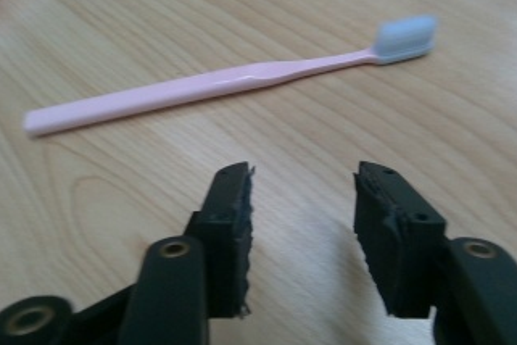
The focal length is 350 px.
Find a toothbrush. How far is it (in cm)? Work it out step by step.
Position in the image: (403, 42)
Edges: (24, 127), (434, 32)
Span in pixels = √((434 - 24)² + (127 - 32)²) = 421 px
Real span ≈ 18.8 cm
Distance = focal length · real span / span in pixels = 350 · 18.8 / 421 = 15.6 cm
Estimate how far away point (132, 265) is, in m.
0.124
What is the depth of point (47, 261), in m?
0.127
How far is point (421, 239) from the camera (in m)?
0.072
